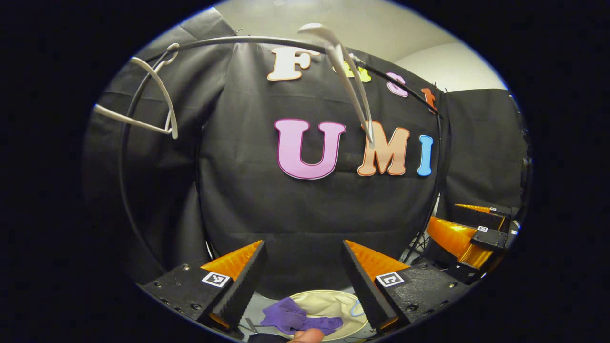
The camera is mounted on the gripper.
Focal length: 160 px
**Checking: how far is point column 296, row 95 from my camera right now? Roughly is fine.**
Approximately 60 cm

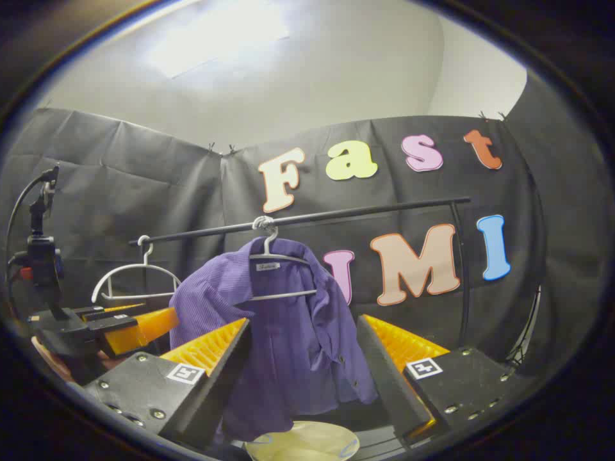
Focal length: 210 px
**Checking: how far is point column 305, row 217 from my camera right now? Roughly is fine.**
Approximately 44 cm

